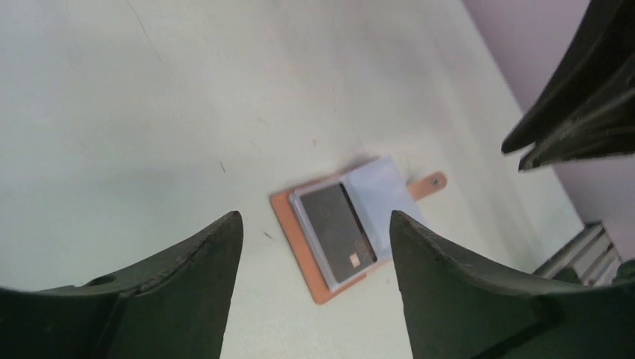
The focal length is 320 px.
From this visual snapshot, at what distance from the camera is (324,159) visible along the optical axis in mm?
338

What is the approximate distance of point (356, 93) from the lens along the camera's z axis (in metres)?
0.403

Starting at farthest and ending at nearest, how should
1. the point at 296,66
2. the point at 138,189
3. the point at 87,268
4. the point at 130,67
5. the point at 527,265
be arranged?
the point at 527,265
the point at 296,66
the point at 130,67
the point at 138,189
the point at 87,268

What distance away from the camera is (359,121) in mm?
386

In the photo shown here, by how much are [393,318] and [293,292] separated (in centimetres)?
11.0

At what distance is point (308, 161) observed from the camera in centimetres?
32.7

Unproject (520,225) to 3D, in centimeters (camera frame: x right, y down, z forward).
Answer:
(30.8, 6.8, 48.7)

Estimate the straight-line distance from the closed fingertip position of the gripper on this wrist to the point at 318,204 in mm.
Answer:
152

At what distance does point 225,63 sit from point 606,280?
708mm

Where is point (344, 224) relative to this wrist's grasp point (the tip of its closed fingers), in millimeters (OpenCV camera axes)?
(26, 23, 157)

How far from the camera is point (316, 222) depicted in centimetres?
29.4

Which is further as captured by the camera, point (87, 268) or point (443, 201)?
point (443, 201)

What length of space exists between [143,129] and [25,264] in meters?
0.117

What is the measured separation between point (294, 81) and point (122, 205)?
214 millimetres

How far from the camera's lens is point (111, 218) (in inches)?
8.77

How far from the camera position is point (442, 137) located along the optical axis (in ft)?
1.520

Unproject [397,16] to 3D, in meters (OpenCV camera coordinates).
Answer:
(0.130, -0.272, 0.527)

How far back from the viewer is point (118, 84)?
25.8 centimetres

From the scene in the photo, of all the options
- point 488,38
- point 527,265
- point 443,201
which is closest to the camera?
point 443,201

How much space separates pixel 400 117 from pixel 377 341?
277mm

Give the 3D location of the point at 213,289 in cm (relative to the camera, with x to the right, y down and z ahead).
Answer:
(-3.6, 3.7, 10.8)

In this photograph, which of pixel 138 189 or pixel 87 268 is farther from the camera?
pixel 138 189

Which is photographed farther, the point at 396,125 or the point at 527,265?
the point at 527,265

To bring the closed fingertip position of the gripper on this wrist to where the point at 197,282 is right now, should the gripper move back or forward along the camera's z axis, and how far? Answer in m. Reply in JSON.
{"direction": "back", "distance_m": 0.055}

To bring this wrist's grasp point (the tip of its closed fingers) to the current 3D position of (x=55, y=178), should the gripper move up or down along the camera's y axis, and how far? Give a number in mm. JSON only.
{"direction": "up", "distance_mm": 19}

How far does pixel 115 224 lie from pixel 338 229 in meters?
0.179

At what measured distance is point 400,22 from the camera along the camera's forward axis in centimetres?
52.4
